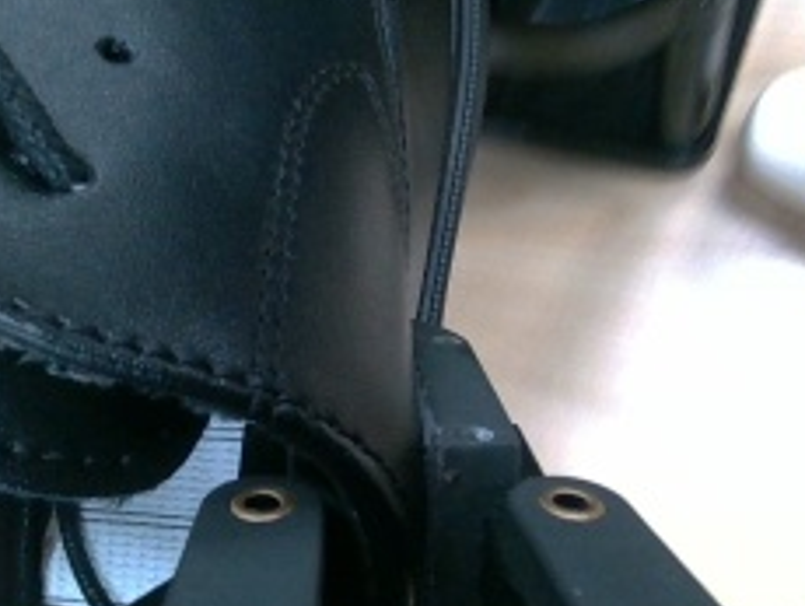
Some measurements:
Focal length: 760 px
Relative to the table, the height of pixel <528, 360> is 0.0 in.
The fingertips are 6.2 in off the table.
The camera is 10.3 in above the table.
